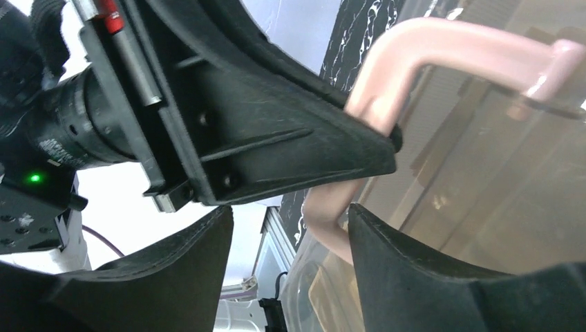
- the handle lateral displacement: Right 9 cm.
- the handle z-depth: 11 cm.
